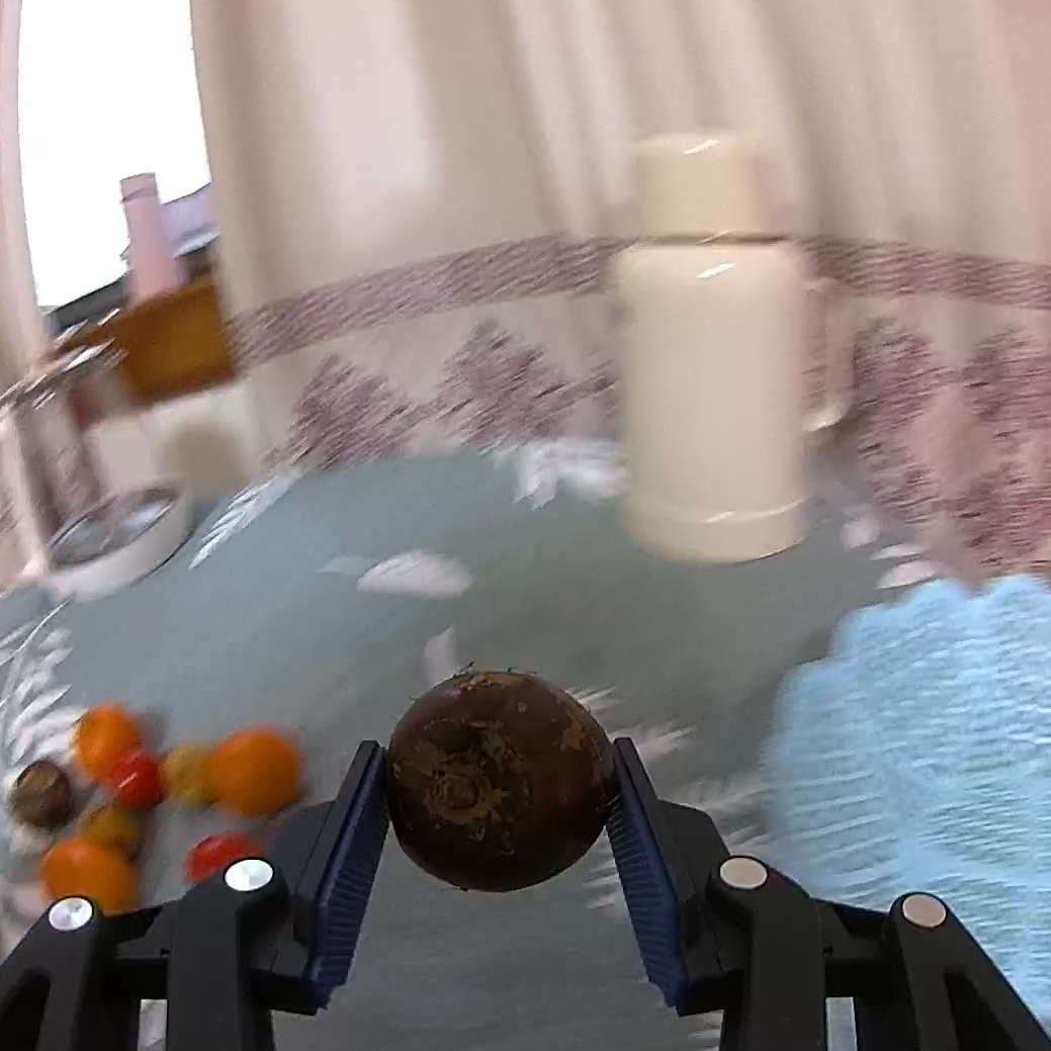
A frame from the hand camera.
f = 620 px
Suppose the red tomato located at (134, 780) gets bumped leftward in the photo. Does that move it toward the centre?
No.
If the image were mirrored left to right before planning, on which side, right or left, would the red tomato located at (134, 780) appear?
Right.
